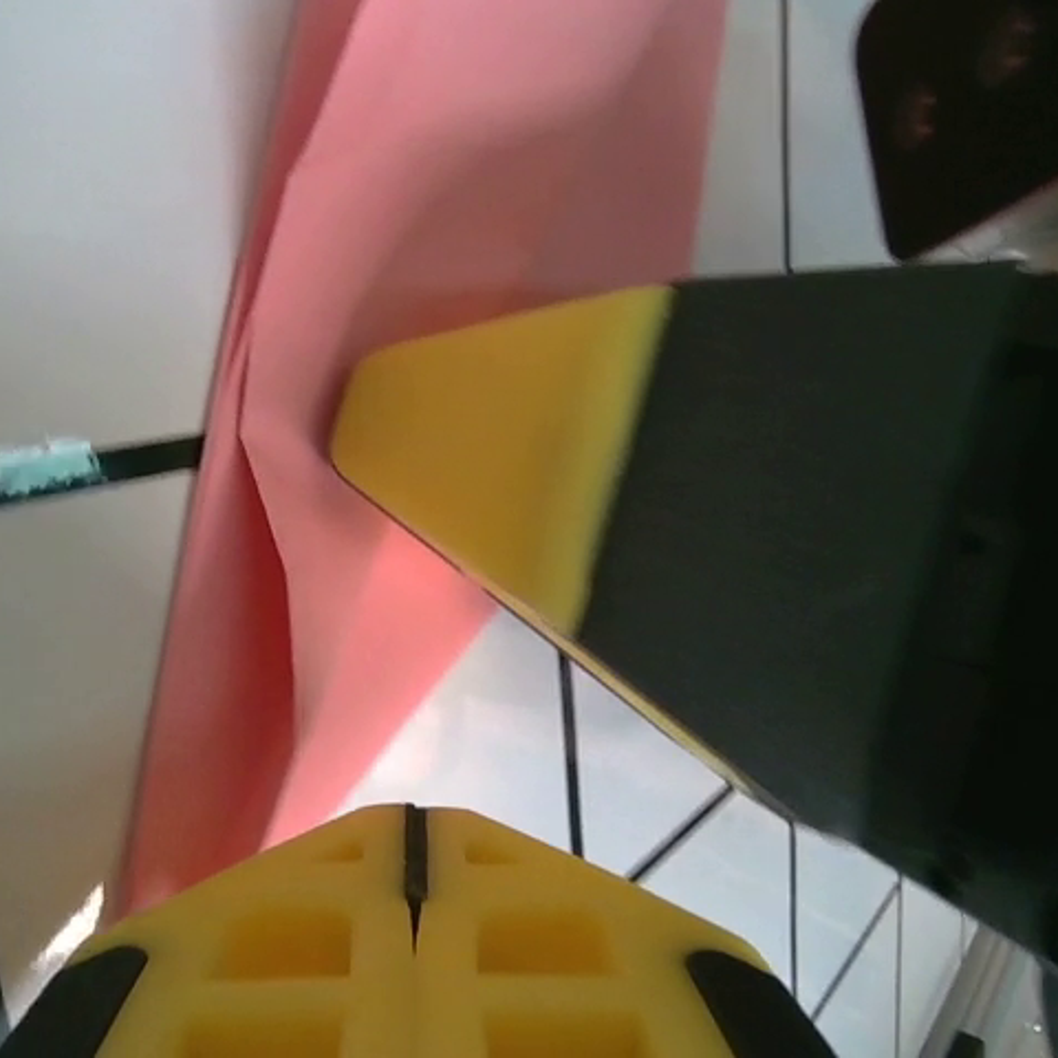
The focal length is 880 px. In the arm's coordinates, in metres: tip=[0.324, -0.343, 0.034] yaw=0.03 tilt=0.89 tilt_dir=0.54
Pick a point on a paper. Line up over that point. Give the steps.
Paper: pixel (479, 159)
Going straight down, the gripper lands at: (278, 795)
Gap right in the image ≈ 0.036 m
Gap up in the image ≈ 0.087 m
Image right, in the arm's axes = (cos(yaw), sin(yaw)) = (cos(0.03), sin(0.03)) = (1.000, 0.030)
Image up, in the arm's axes = (-sin(yaw), cos(yaw)) = (-0.030, 1.000)
Move = gap right × image right + gap up × image up = 0.036 × (1.000, 0.030) + 0.087 × (-0.030, 1.000) = (0.033, 0.088) m
New position = tip + move = (0.324, -0.343) + (0.033, 0.088) = (0.357, -0.255) m
Length of the move = √(0.033² + 0.088²) = 0.094 m
Lined up to begin with (within 0.02 m)? 0.094 ≥ 0.02, so no
